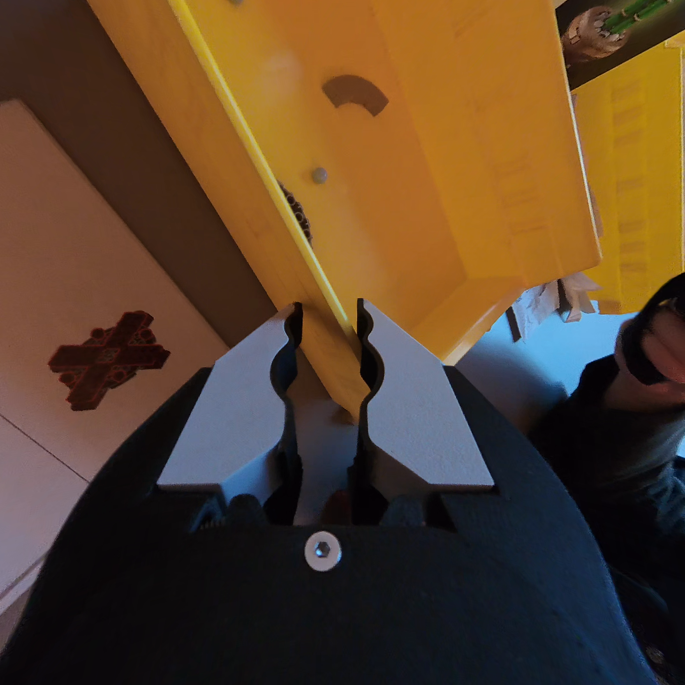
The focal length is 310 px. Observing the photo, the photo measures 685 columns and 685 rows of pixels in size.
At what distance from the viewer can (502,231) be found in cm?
26.2

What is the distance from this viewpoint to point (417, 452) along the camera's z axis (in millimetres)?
71

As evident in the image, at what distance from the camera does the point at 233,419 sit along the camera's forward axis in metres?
0.08

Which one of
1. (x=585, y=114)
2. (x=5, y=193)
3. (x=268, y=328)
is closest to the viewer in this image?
(x=268, y=328)

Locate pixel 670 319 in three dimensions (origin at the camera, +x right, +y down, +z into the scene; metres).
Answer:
(0.263, -0.019, 0.260)

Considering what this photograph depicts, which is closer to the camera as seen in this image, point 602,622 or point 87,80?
point 602,622

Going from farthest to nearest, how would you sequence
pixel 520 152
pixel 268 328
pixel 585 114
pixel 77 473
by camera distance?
pixel 585 114
pixel 520 152
pixel 77 473
pixel 268 328

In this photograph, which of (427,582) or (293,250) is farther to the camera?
(293,250)

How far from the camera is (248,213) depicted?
0.435 feet

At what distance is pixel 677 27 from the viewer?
0.26 m

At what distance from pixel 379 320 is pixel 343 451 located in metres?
0.16

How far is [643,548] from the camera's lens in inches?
16.08

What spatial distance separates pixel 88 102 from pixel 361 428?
0.661 ft

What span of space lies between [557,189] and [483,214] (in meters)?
0.05

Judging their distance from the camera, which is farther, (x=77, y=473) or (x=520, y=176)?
(x=520, y=176)

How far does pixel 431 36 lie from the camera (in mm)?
213

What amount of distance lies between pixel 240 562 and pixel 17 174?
19.2cm

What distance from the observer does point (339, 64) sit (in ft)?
0.71

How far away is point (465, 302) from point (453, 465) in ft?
0.76

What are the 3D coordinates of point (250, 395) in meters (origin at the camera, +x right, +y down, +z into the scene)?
(-0.025, 0.014, 0.085)

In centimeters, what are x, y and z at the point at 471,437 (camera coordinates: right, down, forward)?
(3.0, 2.2, 7.4)

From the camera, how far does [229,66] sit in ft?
0.58

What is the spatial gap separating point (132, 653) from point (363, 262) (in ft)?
0.76
